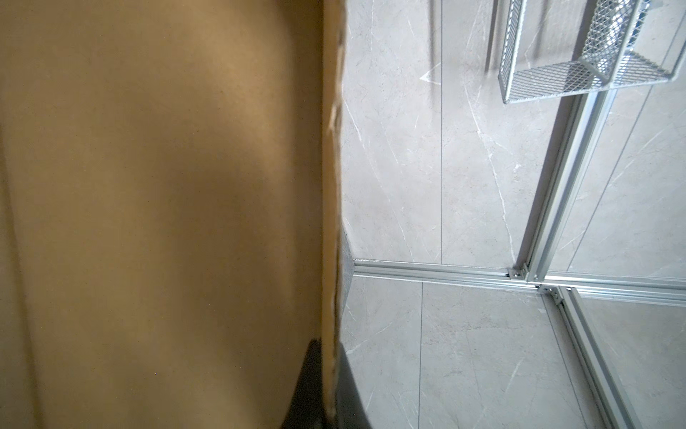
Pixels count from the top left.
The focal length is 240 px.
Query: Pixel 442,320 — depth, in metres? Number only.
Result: 0.565
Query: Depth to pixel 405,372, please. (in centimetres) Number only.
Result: 51.2
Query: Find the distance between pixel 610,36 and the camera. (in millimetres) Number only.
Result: 284
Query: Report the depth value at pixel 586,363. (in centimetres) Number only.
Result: 43.7
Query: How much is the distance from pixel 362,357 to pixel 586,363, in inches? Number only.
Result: 16.2
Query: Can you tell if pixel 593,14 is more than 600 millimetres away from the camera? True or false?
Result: false
